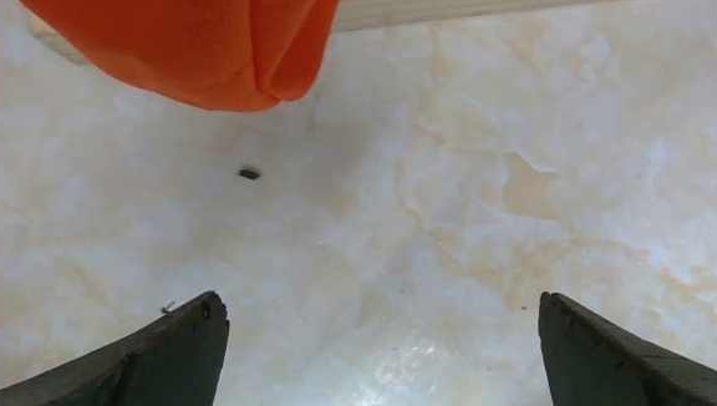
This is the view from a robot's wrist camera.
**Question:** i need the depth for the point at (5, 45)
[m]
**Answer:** 0.225 metres

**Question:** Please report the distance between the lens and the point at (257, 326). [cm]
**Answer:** 24.6 centimetres

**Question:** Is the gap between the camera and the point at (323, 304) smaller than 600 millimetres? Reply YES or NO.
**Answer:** YES

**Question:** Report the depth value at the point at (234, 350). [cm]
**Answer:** 24.5 centimetres

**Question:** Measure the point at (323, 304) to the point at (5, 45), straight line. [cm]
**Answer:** 17.0 centimetres

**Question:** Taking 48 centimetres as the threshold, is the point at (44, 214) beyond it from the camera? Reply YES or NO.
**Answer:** NO

